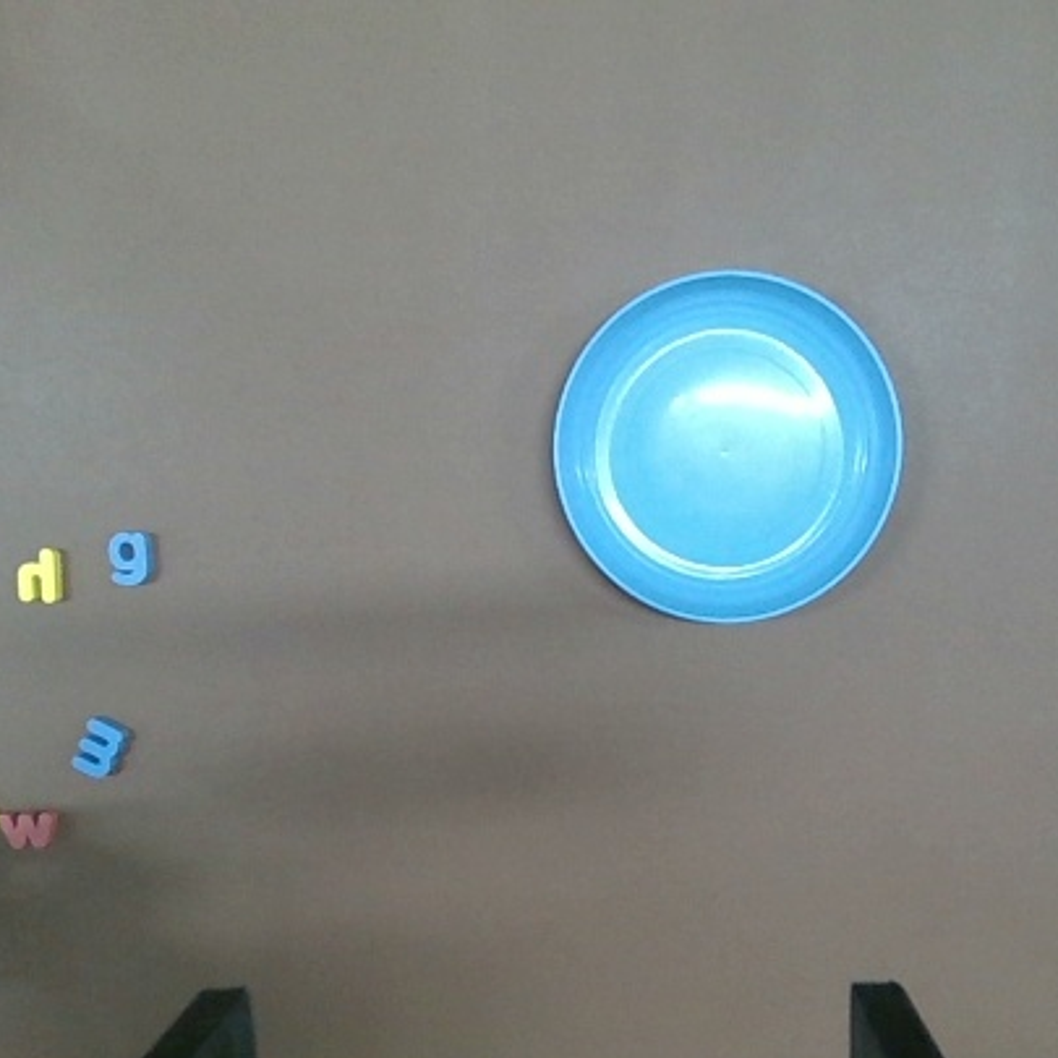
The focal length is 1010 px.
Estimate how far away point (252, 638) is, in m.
0.627
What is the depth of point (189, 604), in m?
0.625
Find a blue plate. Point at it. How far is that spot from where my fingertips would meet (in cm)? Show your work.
Where the fingertips would meet: pixel (555, 999), depth: about 16.4 cm
Blue plate: pixel (730, 411), depth: about 58.9 cm
Ahead = object depth - fingertip depth = 58.9 - 16.4 = 42.5 cm
Right of the fingertips: about 7.4 cm
Down from the fingertips: about -18.8 cm
Straight-line distance = sqrt(ahead^2 + right^2 + down^2) = sqrt(42.5^2 + 7.4^2 + (-18.8)^2) = 47.1 cm
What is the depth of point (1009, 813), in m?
0.629
